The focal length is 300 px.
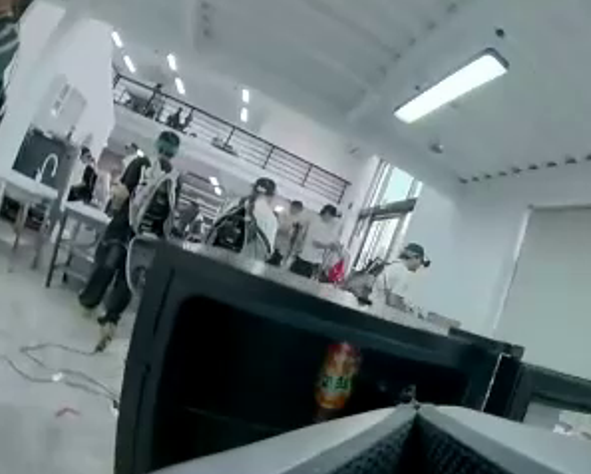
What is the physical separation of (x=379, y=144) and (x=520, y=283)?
2265mm

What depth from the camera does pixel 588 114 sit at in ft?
4.641

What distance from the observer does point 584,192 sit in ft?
6.036

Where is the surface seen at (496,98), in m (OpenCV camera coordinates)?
(1.484, -1.153, 1.903)

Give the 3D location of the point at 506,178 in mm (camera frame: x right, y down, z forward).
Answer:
(2324, -733, 2817)

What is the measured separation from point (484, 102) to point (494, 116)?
0.189 meters

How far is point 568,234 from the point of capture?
2039mm

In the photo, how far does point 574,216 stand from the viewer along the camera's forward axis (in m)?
2.014

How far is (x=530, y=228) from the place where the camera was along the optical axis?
247.1 cm

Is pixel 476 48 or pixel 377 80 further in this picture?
pixel 377 80

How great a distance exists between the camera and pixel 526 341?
2.196 metres

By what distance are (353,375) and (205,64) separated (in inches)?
140.22

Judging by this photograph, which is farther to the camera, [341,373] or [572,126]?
[572,126]

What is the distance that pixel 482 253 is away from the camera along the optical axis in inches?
115.28

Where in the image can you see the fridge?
[239,351]

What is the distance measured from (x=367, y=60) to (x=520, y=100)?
51.52 inches

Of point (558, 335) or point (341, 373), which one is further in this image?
point (558, 335)

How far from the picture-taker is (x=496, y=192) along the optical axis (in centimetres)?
293.4
